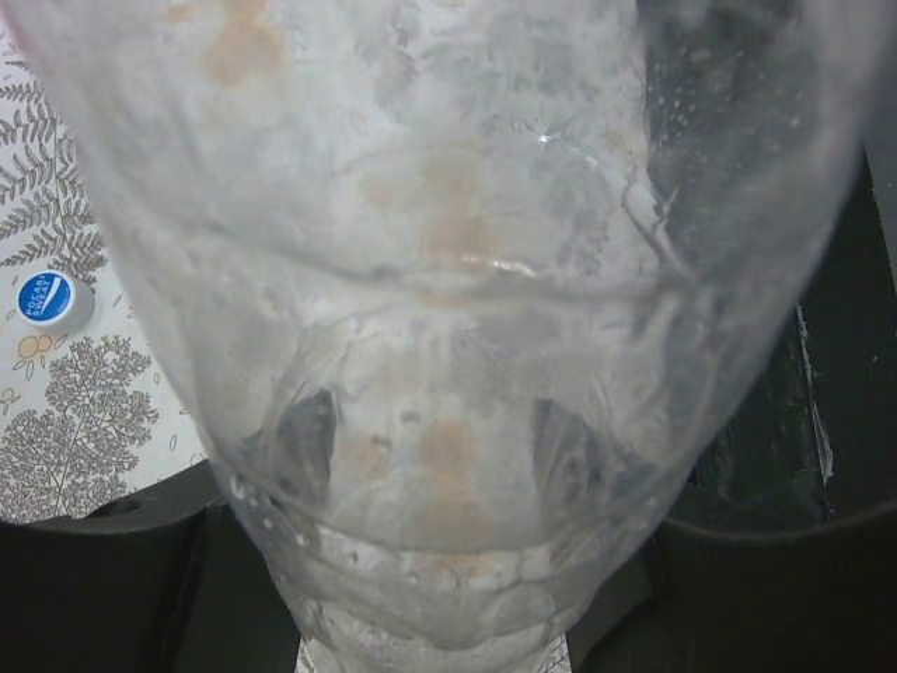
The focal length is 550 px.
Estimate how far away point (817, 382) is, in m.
0.279
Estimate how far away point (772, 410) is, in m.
0.276
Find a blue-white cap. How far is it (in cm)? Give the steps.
Location: (53, 300)
Edge pixels: (42, 329), (69, 275)
Span in the image = sqrt((69 - 42)**2 + (329 - 275)**2) = 60 px
Actual span ~ 2.9 cm
Distance from the camera = focal length * actual span / span in the image = 550 * 2.9 / 60 = 26.6 cm
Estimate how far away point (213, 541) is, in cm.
7.5
